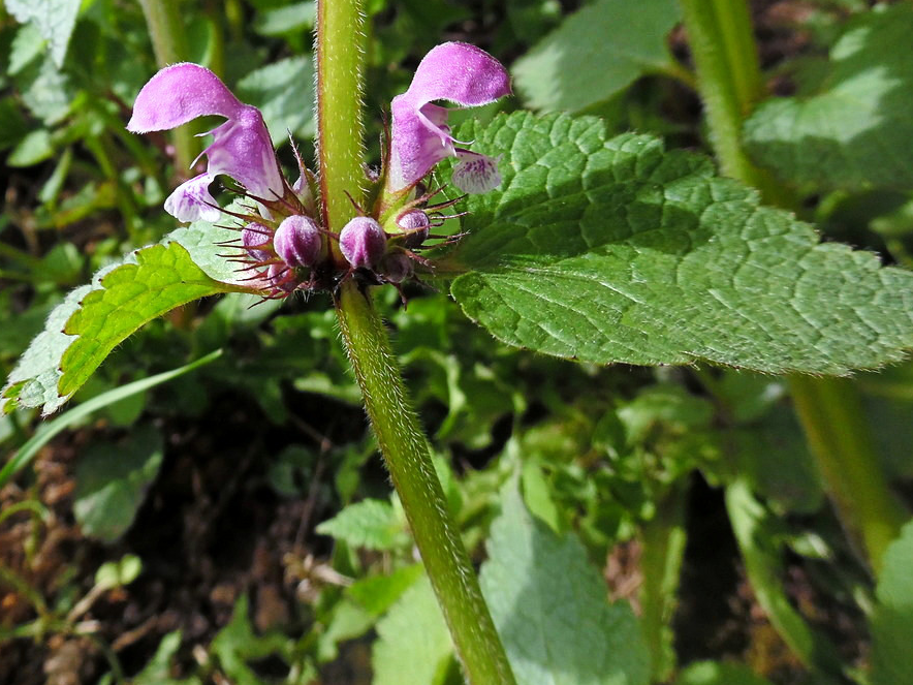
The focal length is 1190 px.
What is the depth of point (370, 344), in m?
0.14
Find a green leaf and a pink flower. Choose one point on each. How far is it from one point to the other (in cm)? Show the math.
Green leaf: at (666, 262), depth ~ 14.1 cm
Pink flower: at (227, 143), depth ~ 14.2 cm
Offset across the image ~ 5.4 cm
Depth offset = 14.2 - 14.1 = 0.1 cm
Straight-line distance = sqrt(offset across the image**2 + depth offset**2) = sqrt(5.4**2 + 0.1**2) = 5.4 cm
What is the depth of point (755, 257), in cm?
14.3
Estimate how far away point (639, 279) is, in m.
0.14
